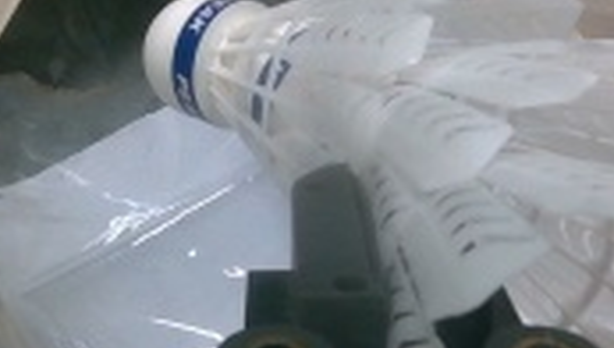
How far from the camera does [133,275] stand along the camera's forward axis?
378 mm

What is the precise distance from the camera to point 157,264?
382 millimetres

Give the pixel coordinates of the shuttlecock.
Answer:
[395,90]

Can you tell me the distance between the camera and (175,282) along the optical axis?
37.4 cm

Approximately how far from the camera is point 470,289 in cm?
8.4

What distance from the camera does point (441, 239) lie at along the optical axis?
0.303 ft

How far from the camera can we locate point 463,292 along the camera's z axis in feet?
0.277

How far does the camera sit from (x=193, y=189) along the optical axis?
407 millimetres

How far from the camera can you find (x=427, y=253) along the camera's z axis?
92 mm
